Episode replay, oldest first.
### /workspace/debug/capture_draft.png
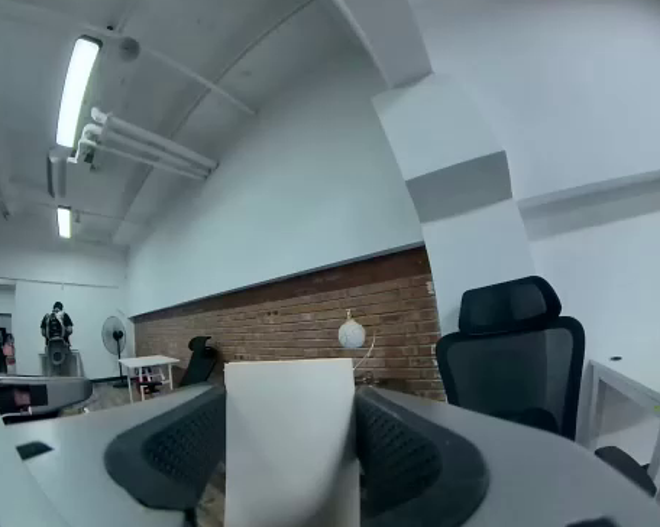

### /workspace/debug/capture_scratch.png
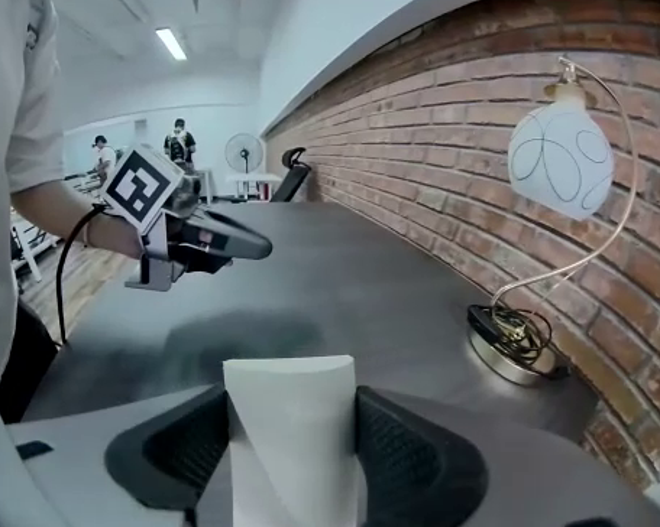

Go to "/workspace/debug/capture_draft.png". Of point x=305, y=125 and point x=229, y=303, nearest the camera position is point x=305, y=125.
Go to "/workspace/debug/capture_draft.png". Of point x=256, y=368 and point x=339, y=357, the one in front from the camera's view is point x=256, y=368.
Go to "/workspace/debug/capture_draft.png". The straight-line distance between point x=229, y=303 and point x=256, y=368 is 2.02 m.
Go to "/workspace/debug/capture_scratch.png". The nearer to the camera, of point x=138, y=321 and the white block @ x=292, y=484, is the white block @ x=292, y=484.
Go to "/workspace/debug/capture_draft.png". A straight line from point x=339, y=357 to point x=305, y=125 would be 1.60 m long.
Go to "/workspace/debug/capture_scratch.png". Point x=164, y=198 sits 0.17 m from the camera.
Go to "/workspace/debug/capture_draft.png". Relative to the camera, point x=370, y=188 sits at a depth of 1.16 m.
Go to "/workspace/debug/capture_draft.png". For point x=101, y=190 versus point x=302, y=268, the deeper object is point x=101, y=190.
